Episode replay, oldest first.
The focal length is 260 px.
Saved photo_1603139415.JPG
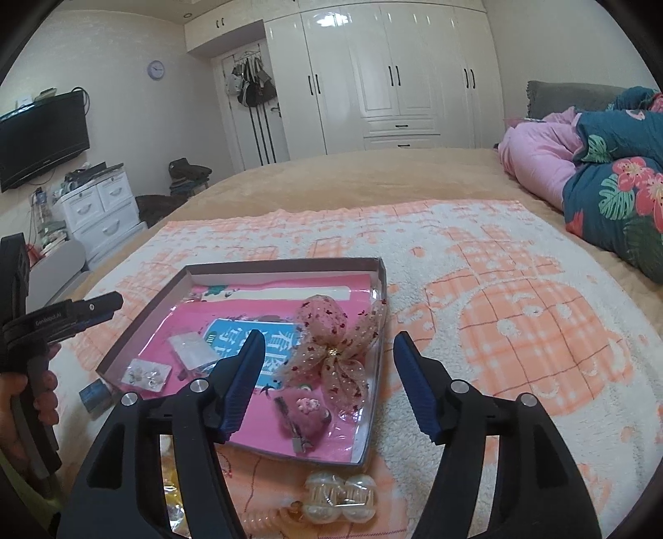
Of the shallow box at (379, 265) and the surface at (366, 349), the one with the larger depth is the shallow box at (379, 265).
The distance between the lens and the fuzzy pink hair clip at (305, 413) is 15.6 cm.
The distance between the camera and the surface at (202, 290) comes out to 36.5 cm.
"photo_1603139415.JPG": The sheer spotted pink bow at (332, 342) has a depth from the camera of 21.4 cm.
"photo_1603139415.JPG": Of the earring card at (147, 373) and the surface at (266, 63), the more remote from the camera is the surface at (266, 63).
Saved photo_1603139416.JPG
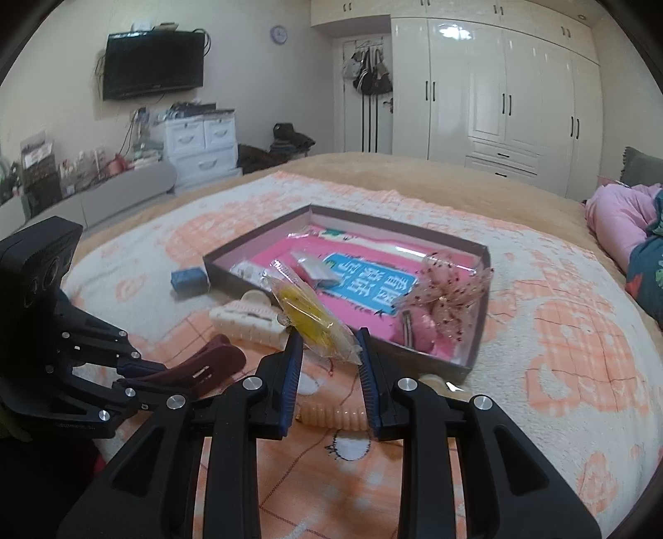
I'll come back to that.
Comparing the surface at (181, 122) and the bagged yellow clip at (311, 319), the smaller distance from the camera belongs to the bagged yellow clip at (311, 319).
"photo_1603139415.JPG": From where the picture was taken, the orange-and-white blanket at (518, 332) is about 20.1 cm away.
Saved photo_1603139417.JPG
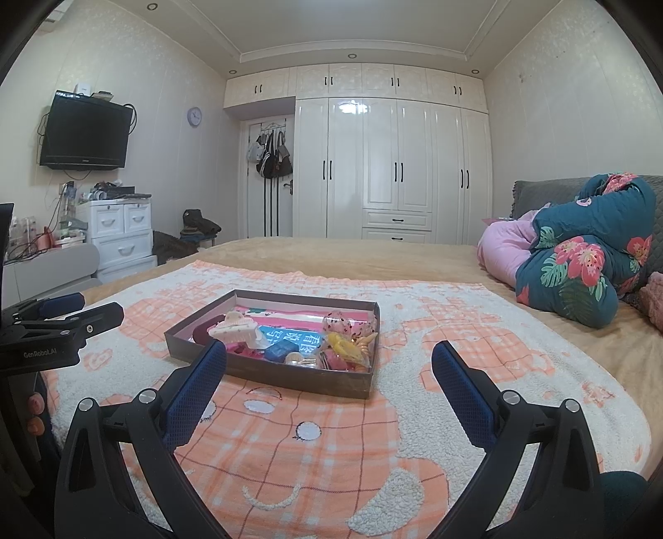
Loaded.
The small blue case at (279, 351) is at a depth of 32.6 cm.
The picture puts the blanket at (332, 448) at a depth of 19.2 cm.
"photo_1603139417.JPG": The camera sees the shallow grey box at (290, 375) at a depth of 28.0 cm.
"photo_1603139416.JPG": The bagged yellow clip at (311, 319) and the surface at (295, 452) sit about 9.3 cm from each other.
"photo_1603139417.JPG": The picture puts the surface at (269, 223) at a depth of 348.2 cm.
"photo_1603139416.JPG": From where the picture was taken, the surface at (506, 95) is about 154.8 cm away.
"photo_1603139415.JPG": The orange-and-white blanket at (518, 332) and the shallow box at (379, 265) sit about 17.3 cm from each other.
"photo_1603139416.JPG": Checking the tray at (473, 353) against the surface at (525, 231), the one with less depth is the tray at (473, 353).
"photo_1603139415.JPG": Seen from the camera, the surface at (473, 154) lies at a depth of 116.5 cm.
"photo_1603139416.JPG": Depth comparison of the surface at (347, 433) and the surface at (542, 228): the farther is the surface at (542, 228).
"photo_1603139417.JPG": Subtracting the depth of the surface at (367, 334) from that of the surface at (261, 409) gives -12.6 cm.
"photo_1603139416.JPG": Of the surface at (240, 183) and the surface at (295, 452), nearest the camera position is the surface at (295, 452).
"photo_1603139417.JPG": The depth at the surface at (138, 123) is 140.6 cm.
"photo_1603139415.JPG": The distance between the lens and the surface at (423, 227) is 42.3 cm.
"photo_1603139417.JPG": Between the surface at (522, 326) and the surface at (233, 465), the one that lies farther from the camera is the surface at (522, 326).
